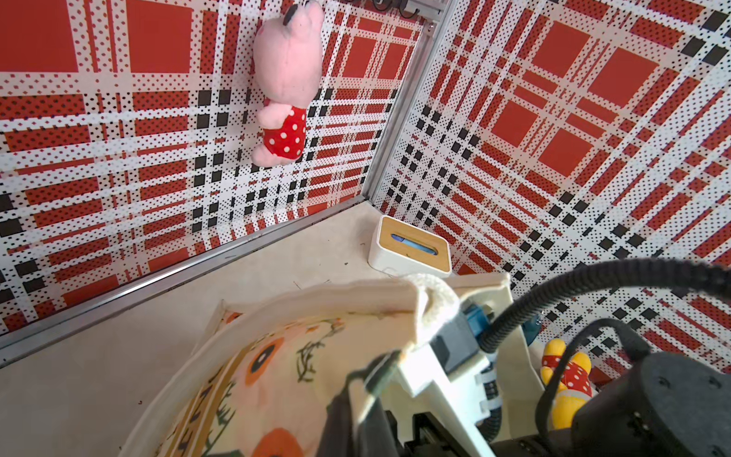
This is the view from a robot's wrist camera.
Question: Tell me how far into the scene the spot at (242, 6) sits, measured from the camera.
Answer: 394 mm

Question: Is it the case that the spot at (295, 222) is closer to the camera than the spot at (81, 387)? Yes or no?
Answer: no

Question: Depth reading at the spot at (331, 429)?
Answer: 76 mm

Question: Which is the more distant of the spot at (207, 175) and the spot at (302, 12)?
Answer: the spot at (207, 175)

Question: How far does the camera sit from the spot at (567, 4)?
Answer: 598 mm

